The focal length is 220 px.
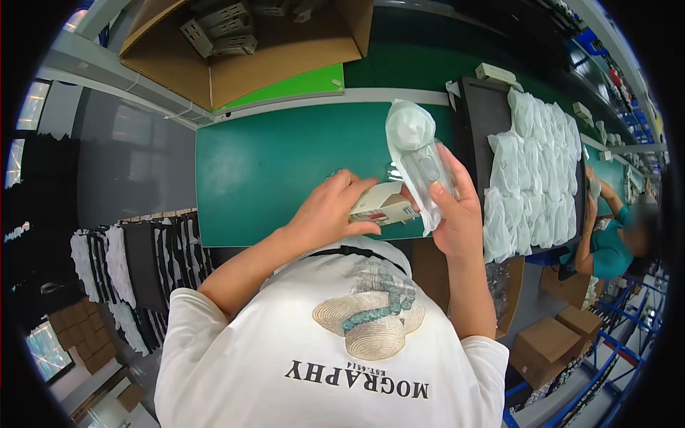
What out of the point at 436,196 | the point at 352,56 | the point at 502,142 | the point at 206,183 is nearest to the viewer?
the point at 436,196

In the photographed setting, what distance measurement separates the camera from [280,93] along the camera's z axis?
45.8cm

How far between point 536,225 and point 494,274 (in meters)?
0.585

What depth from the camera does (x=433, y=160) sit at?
0.209m

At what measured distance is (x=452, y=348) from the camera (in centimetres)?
18.5

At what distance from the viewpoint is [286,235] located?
28.7 centimetres

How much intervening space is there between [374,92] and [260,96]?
0.929ft

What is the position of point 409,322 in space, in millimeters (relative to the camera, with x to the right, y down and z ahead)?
(69, 106, 200)

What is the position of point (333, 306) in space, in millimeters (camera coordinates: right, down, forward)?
(-9, 84, 201)

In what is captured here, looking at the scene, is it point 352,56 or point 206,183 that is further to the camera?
point 206,183

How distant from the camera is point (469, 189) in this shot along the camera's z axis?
21.6cm

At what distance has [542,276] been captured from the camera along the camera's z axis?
1186mm

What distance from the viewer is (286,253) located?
277 mm

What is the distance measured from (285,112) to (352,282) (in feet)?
1.497

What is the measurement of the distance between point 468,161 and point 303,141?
386mm

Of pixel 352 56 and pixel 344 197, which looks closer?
pixel 344 197

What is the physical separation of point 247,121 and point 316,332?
536 mm

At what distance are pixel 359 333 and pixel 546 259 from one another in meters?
1.379

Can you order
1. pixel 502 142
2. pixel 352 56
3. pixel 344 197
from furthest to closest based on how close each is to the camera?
pixel 352 56 → pixel 502 142 → pixel 344 197

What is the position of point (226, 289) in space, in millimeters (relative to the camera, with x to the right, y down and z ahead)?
(-160, 98, 261)

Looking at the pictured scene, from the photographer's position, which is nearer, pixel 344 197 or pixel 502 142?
pixel 344 197

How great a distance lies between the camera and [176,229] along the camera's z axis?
0.853 meters

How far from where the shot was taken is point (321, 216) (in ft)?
0.892
